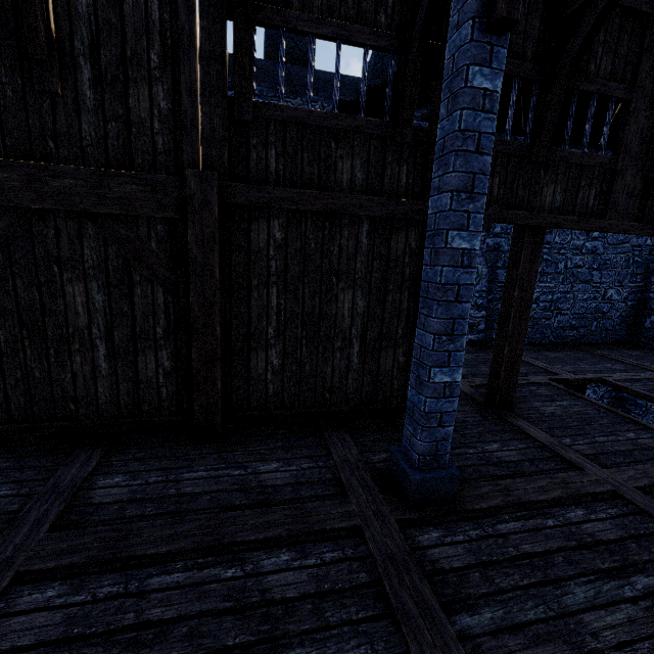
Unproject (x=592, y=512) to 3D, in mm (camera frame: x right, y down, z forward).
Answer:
(2710, 1895, 3342)

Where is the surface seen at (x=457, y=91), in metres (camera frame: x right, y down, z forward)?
(1.04, -1.88, 2.61)

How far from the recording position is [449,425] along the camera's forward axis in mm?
3199

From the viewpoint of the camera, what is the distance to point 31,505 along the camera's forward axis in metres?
3.00

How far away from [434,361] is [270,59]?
9.59 m

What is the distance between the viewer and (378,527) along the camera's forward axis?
9.72 ft

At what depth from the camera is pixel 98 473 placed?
139 inches

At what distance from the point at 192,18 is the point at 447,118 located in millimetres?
2831

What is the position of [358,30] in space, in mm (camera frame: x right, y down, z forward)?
(354, -3376, 3719)

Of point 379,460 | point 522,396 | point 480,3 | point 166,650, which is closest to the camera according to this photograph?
point 166,650

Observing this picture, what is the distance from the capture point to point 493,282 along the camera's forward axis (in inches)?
384

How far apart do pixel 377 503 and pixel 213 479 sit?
175 centimetres

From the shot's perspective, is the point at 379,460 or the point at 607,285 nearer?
the point at 379,460

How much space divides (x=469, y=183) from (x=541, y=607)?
327 cm

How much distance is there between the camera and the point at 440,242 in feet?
9.30

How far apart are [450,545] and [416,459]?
0.73 m

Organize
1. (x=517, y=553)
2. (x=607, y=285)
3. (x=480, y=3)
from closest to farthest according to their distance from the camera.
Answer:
(x=480, y=3) < (x=517, y=553) < (x=607, y=285)

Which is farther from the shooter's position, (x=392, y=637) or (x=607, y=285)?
(x=607, y=285)

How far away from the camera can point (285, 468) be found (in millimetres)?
3768

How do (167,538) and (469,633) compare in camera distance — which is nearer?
(469,633)

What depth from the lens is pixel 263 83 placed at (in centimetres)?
848

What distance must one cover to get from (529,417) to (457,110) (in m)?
4.83

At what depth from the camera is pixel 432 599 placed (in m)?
2.36
